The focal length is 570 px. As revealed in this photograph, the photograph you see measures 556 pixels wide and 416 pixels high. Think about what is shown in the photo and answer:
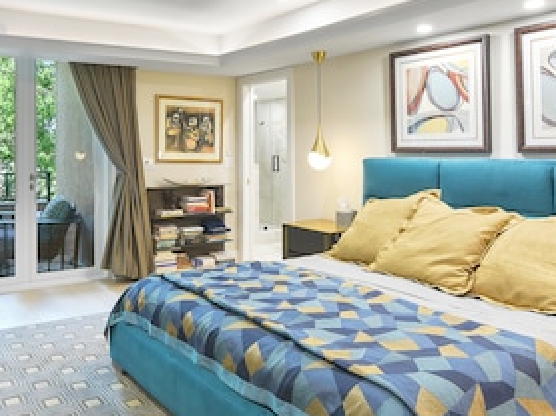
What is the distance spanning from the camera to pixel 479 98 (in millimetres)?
4022

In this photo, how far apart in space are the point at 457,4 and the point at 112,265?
373 centimetres

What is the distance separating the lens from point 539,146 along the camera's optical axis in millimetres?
3769

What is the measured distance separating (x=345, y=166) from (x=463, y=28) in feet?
4.82

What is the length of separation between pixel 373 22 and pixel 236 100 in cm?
258

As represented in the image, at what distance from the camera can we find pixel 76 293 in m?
5.04

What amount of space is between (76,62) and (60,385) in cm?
305

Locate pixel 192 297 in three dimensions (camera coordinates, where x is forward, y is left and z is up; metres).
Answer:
(2.90, 0.45, -0.45)

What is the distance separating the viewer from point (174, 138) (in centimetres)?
582

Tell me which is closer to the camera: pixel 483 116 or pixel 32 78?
pixel 483 116

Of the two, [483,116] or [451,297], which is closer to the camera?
[451,297]

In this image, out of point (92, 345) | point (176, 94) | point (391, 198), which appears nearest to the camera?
point (92, 345)

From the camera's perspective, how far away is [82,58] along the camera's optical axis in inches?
188

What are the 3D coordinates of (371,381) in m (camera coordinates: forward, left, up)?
(1.93, -0.28, -0.54)

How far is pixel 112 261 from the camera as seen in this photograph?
5.41 m

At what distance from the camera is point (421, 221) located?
3.71 metres

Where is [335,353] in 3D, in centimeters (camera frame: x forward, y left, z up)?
(215, -19, -51)

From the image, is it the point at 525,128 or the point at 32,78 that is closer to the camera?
the point at 525,128

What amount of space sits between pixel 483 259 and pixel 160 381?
5.94 feet

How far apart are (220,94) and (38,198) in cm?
222

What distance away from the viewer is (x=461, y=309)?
116 inches

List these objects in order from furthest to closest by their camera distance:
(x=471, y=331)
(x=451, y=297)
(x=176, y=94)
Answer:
(x=176, y=94) > (x=451, y=297) > (x=471, y=331)

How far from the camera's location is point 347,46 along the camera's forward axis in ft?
15.1
